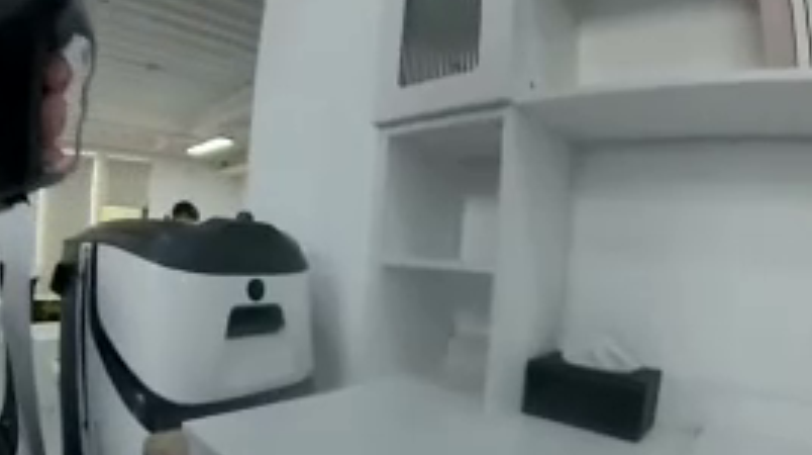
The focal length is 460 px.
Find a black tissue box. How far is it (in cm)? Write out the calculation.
Pixel: (592, 395)
Opposite edges: (524, 370), (656, 405)
Apparent size = sqrt((656 - 524)^2 + (405 - 370)^2) = 137 px
Real size: about 22.2 cm
Depth = focal length * real size / apparent size = 460 * 22.2 / 137 = 74.5 cm
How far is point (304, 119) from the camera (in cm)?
141.8
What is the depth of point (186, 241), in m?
0.936
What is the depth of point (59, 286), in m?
1.029
